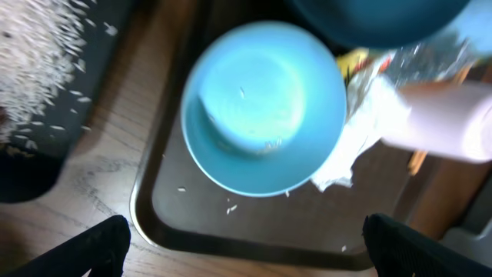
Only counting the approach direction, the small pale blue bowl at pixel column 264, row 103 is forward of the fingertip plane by 136 mm.
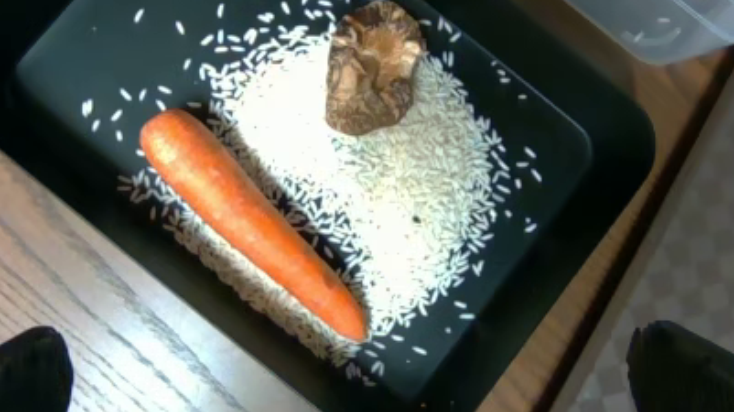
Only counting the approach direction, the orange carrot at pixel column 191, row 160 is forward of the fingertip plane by 155 mm.
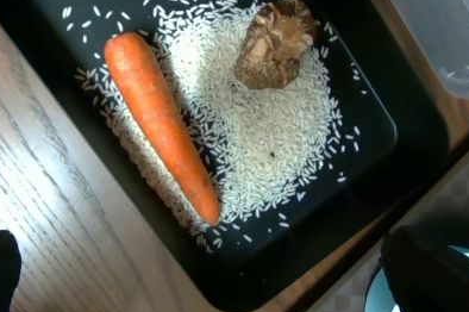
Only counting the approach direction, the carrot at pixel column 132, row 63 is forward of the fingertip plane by 144 mm.
